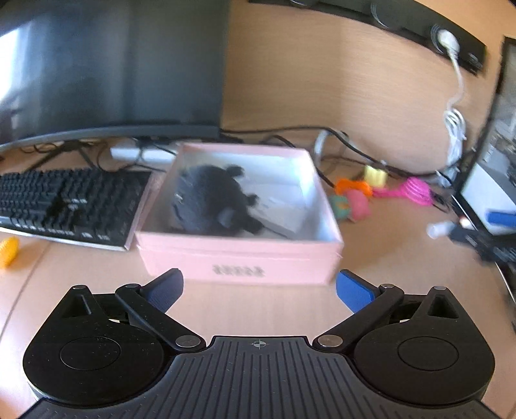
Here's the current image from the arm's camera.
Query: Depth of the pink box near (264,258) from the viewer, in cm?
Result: 22.2 centimeters
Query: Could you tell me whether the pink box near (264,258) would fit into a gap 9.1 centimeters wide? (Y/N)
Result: N
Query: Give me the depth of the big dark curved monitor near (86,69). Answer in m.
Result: 0.252 meters
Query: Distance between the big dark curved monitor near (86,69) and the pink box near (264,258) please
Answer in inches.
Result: 15.0 inches
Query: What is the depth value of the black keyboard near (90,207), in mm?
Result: 268 millimeters
